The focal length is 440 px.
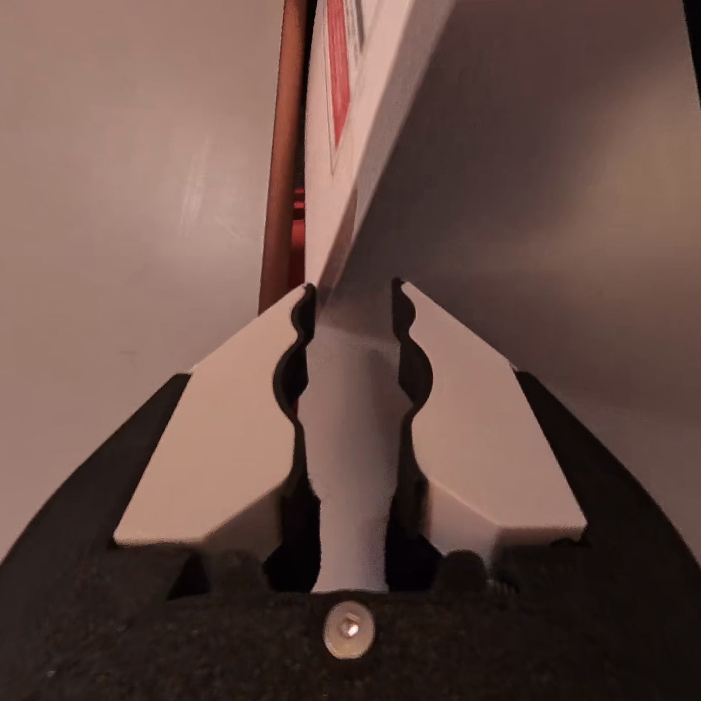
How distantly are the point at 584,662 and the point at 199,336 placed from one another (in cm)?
17.6

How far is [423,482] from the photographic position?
0.238 feet

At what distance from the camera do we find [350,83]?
0.378ft

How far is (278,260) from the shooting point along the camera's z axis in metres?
0.19

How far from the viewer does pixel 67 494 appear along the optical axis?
0.233ft

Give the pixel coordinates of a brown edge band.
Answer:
[290, 60]

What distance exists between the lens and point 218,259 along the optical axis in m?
0.20

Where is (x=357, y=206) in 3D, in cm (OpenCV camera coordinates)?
(0.2, -3.9, 11.4)

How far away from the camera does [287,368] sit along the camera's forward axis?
9.8cm

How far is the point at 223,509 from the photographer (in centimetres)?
6.8

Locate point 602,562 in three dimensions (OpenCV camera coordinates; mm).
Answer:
(35, 29, 61)

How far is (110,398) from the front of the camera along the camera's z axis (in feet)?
0.65
